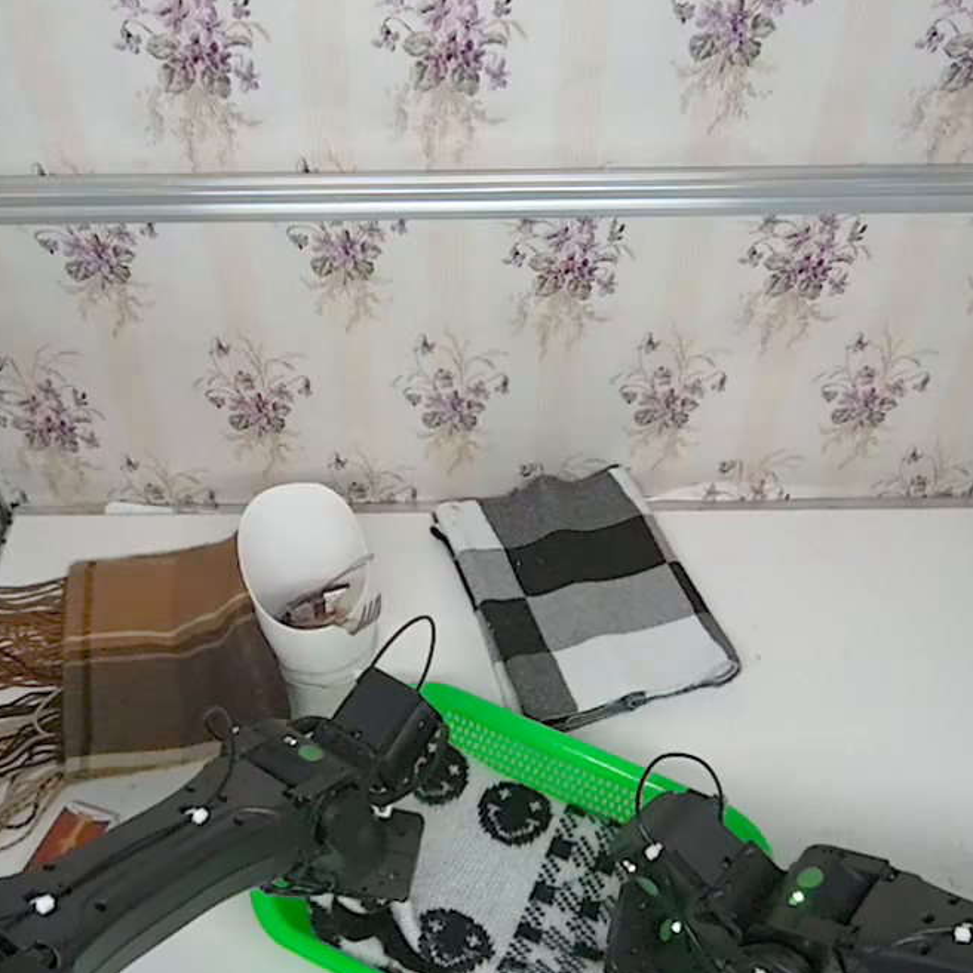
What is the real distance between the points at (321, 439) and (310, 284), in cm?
19.2
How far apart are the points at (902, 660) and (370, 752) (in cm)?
64.8
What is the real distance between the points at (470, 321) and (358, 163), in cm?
19.2
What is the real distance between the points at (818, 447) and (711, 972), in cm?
72.1
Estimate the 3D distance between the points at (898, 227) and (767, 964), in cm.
74.6
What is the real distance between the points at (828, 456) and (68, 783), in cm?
88.3
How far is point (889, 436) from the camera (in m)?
1.219
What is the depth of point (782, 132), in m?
0.962
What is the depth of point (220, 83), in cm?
92.0
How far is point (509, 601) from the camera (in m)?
1.118
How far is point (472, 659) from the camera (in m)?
1.097
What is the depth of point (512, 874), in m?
0.892
